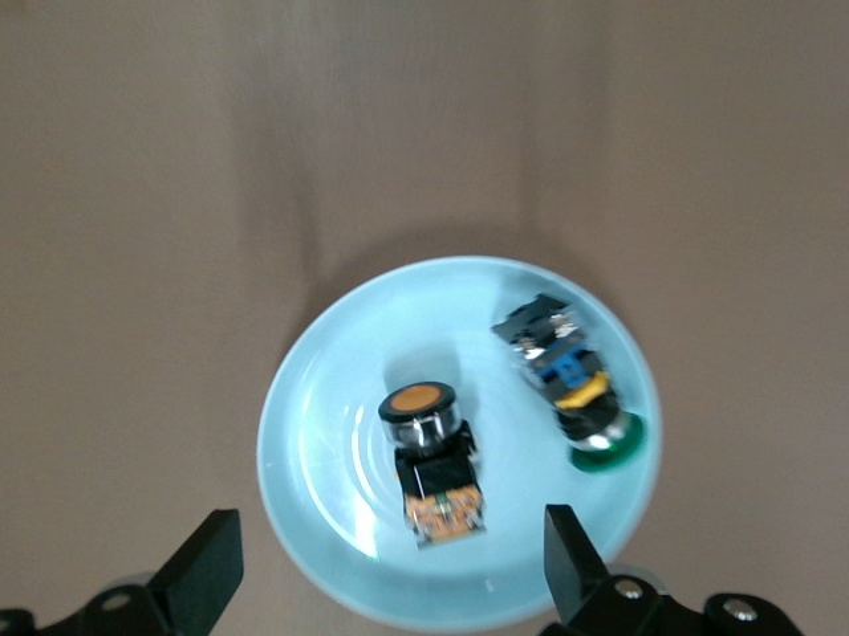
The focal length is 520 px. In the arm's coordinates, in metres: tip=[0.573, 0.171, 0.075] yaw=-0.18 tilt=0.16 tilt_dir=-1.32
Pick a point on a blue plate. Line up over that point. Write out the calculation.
Blue plate: pixel (417, 323)
Spot straight below the gripper: (395, 438)
Error right in the image ≈ 0.011 m
Error up in the image ≈ 0.044 m
Image right, in the arm's axes = (cos(yaw), sin(yaw)) = (cos(-0.18), sin(-0.18)) = (0.984, -0.179)
Image up, in the arm's axes = (-sin(yaw), cos(yaw)) = (0.179, 0.984)
Move = error right * image right + error up * image up = 0.011 * (0.984, -0.179) + 0.044 * (0.179, 0.984) = (0.019, 0.041) m
Goal = tip + move = (0.573, 0.171) + (0.019, 0.041) = (0.592, 0.212) m
Distance to move = sqrt(0.019^2 + 0.041^2) = 0.045 m
Already lined up (within 0.02 m)? 0.045 >= 0.02, so no
